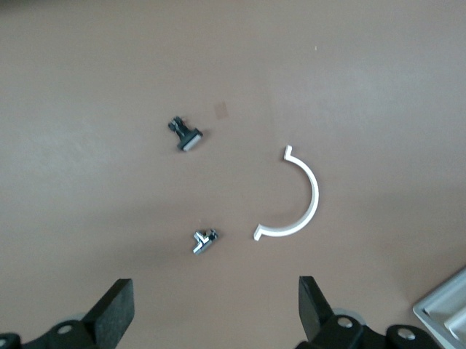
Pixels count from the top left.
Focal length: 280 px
### Test item: indicate whether the curved strip seen at <290, 229> is located left or right of the gripper.
[A] left [B] right
B

### Along the approach vector, what's the offset from the TCP to the curved strip seen at <290, 229>?
[A] 554 mm [B] 390 mm [C] 274 mm
B

